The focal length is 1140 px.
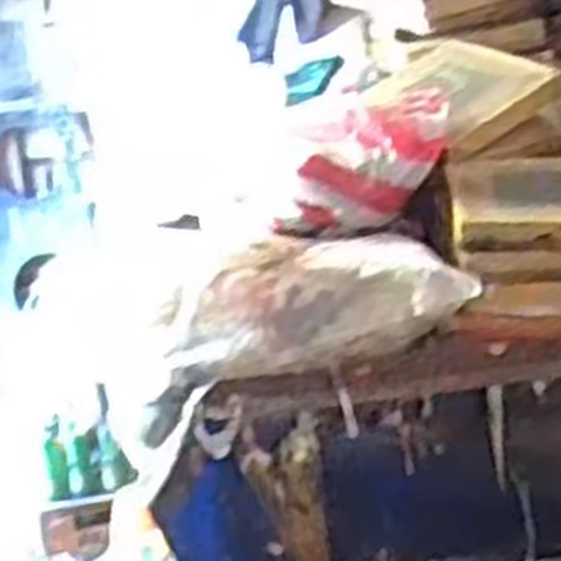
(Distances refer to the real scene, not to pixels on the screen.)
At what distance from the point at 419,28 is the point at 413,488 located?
0.86 metres

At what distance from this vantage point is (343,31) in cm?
230.7

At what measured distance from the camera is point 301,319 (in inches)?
57.22

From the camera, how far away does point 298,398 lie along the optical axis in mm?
1460

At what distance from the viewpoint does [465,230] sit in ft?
4.94

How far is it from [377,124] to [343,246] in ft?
0.59

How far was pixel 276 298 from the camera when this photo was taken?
146.8 centimetres

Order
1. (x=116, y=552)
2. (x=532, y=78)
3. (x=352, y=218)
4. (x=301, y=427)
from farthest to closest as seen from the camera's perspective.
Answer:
(x=116, y=552) > (x=532, y=78) > (x=352, y=218) > (x=301, y=427)

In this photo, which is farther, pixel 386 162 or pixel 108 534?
pixel 108 534

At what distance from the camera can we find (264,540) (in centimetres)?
154.4

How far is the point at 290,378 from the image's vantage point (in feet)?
4.77

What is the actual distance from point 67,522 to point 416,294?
1.04 meters

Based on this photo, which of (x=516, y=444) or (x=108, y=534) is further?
(x=108, y=534)

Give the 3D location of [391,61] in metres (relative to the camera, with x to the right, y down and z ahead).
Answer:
(0.200, -0.399, 2.127)

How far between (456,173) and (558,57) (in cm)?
51.6

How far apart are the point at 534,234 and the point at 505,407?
0.757 ft

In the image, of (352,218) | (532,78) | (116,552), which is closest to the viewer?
(352,218)

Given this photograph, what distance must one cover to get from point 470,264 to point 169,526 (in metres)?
0.52

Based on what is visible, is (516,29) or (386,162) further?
(516,29)

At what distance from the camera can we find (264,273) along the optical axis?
149.5 cm

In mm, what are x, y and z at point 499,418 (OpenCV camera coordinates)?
(288, 183, 1518)

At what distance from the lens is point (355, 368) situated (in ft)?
4.76

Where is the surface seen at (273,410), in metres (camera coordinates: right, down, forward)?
(-0.009, 0.168, 1.460)
